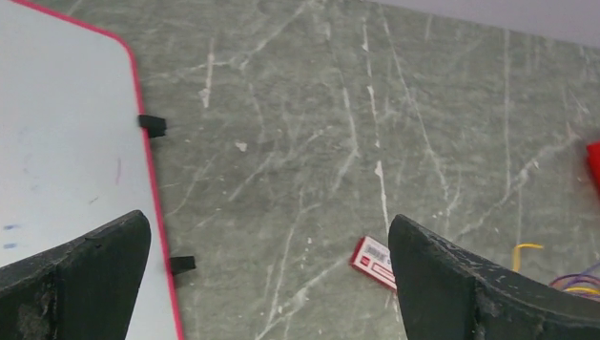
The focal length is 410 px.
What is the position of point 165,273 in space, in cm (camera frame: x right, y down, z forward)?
(-12.9, 9.9, 38.8)

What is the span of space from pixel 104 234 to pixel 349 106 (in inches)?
18.69

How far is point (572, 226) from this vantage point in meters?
0.596

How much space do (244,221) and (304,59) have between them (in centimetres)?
24.4

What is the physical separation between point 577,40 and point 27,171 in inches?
34.47

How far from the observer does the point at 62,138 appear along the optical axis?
0.342m

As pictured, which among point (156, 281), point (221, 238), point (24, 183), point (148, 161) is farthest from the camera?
point (221, 238)

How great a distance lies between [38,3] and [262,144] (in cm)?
32.1

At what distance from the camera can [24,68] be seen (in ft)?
1.090

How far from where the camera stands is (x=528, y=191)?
1.956 ft

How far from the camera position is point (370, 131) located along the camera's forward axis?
1.816 ft

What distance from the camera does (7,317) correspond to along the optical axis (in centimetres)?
7.0

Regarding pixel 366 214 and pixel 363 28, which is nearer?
pixel 366 214

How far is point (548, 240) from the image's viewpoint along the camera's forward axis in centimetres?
57.4

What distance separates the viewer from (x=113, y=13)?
0.506 meters

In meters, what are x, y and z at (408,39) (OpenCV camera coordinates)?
(0.167, -0.200, 0.639)

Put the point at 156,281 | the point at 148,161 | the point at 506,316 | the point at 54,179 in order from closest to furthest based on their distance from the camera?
the point at 506,316 → the point at 54,179 → the point at 156,281 → the point at 148,161

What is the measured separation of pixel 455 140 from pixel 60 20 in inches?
19.88

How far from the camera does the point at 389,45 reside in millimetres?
623

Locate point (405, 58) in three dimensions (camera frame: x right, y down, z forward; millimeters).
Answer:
(158, -166, 623)

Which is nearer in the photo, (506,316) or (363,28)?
(506,316)

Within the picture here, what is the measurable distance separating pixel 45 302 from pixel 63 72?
0.344 meters

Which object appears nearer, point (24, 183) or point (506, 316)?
point (506, 316)
